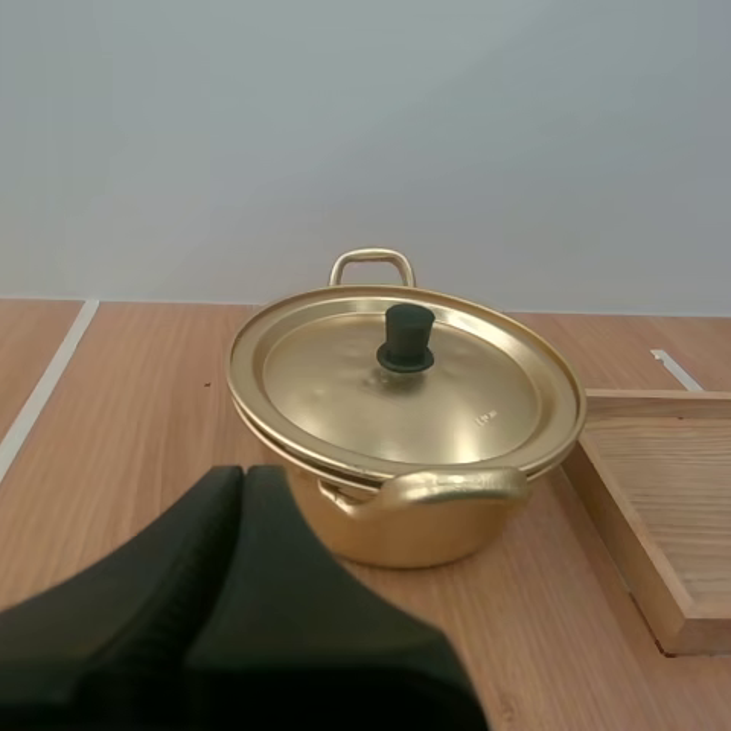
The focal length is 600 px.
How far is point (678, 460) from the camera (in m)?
0.34
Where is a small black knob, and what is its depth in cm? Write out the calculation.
Location: (407, 340)
Edge pixels: (404, 374), (407, 304)
Size in the image = sqrt((407 - 404)^2 + (374 - 304)^2) = 70 px
Real size ≈ 3.2 cm
Depth = focal length * real size / size in the image = 600 * 3.2 / 70 = 27.4 cm
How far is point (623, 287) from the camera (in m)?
0.50
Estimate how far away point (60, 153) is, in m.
0.42
